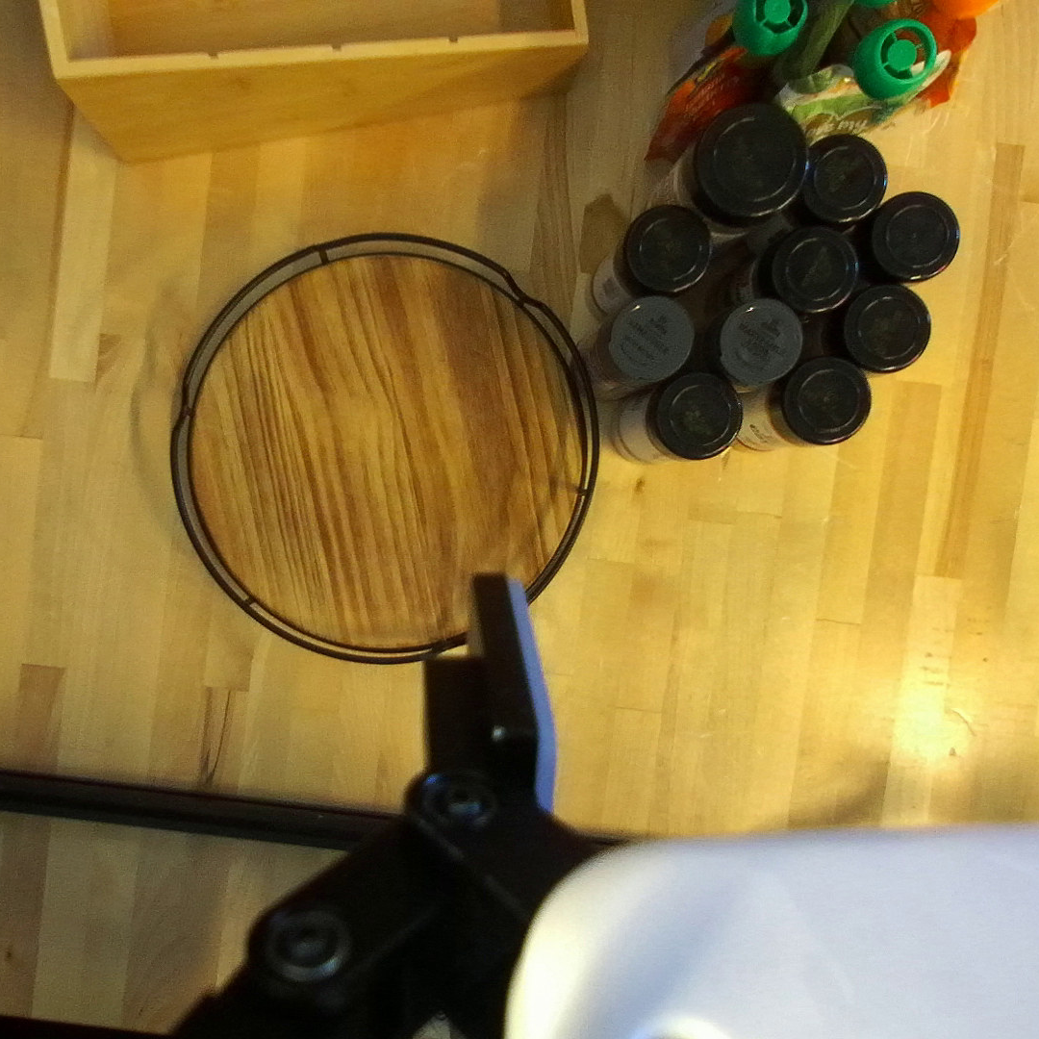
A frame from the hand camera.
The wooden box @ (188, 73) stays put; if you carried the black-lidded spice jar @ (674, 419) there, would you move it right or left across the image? left
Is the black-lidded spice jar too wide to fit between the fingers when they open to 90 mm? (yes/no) no
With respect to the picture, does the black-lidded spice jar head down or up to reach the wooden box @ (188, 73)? up
